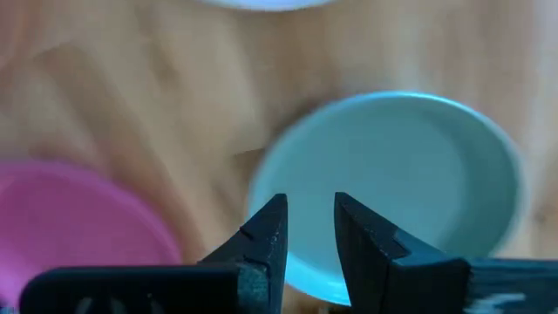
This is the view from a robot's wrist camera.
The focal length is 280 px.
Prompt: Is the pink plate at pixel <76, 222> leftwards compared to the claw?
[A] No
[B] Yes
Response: B

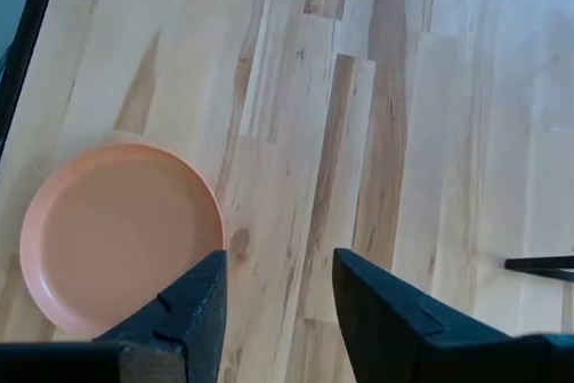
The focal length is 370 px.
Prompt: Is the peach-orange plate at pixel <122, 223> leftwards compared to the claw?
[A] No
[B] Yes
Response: B

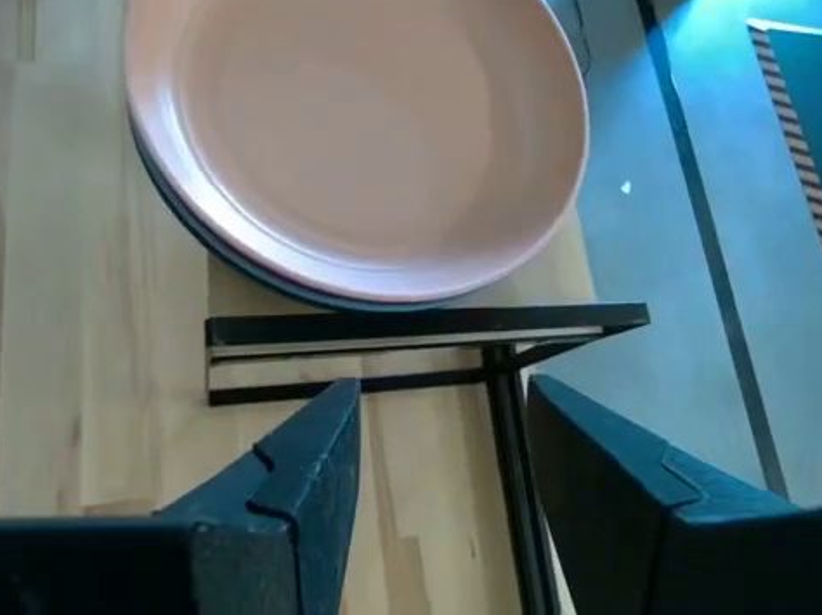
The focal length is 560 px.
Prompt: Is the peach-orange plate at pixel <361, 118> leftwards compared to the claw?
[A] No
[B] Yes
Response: B

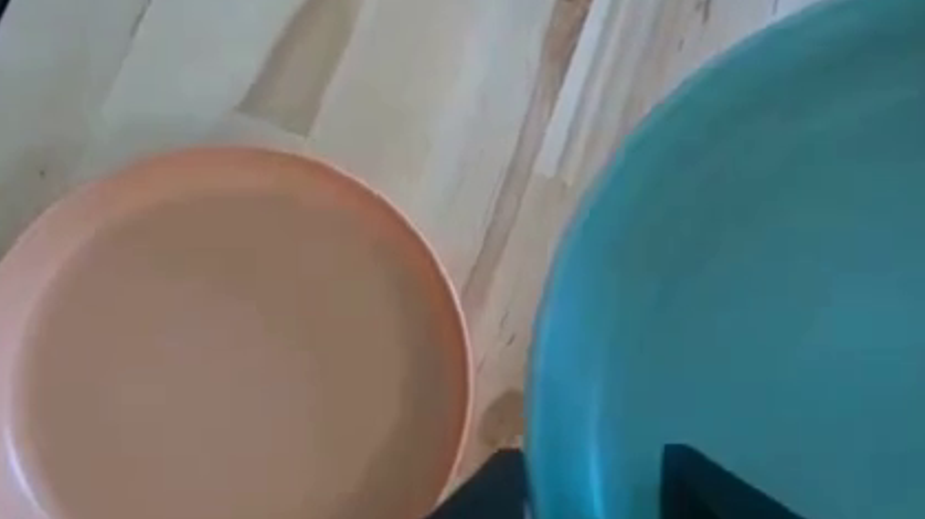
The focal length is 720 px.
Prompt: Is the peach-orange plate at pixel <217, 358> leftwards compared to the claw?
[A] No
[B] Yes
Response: B

